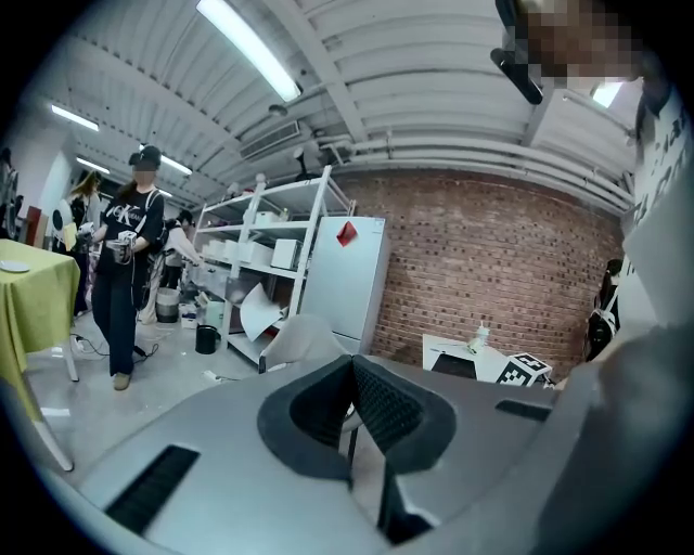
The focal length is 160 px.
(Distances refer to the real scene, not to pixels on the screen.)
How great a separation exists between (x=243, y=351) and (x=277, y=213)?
181.1 centimetres

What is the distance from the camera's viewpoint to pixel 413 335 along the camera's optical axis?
4.819 feet

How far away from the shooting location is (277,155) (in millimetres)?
1887

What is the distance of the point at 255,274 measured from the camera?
6.349ft

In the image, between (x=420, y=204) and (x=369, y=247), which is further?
(x=420, y=204)

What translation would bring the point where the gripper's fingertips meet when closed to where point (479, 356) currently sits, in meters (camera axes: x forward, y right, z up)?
(0.693, 0.798, -0.445)

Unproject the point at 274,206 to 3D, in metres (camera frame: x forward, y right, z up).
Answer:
(1.965, -0.990, 0.921)

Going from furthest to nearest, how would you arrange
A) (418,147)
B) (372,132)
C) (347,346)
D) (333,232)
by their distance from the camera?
(372,132) > (418,147) > (333,232) > (347,346)

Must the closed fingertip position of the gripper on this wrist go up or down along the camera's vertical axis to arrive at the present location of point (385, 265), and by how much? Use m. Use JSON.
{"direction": "up", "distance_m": 0.150}

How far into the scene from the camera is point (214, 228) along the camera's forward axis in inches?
79.86

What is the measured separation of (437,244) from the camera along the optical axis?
150.5cm

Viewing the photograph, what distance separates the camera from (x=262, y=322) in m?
1.264

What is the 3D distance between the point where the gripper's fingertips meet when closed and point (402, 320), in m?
1.553

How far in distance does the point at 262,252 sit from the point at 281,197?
2.230ft

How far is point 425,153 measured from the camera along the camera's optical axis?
1.394 m

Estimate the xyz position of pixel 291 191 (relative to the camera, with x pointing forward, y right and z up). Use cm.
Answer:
(151.9, -60.0, 86.9)

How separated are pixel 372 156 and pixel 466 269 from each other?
1576 mm

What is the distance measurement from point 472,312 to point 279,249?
1862 millimetres

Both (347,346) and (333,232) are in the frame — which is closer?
(347,346)

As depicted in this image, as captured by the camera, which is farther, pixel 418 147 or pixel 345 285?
pixel 418 147

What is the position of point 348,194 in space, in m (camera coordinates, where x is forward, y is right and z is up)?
(1.967, -0.016, 1.042)

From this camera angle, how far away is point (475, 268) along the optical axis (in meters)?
1.337

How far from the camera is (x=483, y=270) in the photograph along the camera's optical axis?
4.287 ft

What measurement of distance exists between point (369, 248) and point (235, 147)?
9.305 ft

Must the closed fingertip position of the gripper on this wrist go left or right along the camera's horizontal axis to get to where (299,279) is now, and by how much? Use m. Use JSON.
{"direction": "left", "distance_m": 0.391}

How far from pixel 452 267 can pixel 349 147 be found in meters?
1.680

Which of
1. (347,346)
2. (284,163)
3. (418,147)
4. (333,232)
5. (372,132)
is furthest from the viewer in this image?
(284,163)
